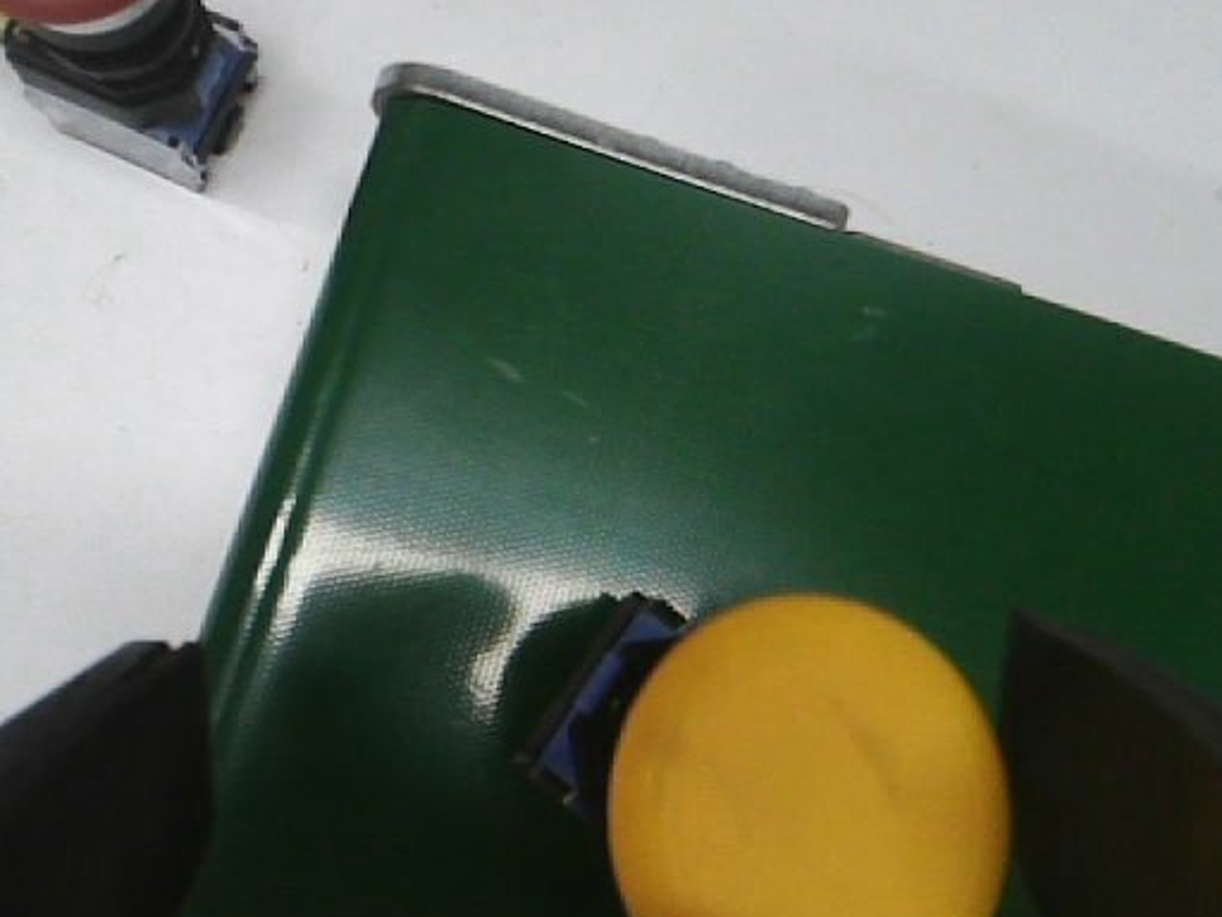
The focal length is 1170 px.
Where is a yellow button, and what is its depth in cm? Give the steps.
Position in the image: (810, 805)
Edges: (609, 817), (1008, 817)
Span in pixels = 1008 - 609 = 399 px
True span: about 3.7 cm
Depth = focal length * true span / span in pixels = 1170 * 3.7 / 399 = 10.8 cm
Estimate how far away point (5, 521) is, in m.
0.238
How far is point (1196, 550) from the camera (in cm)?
20.0
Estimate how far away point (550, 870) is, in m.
0.177
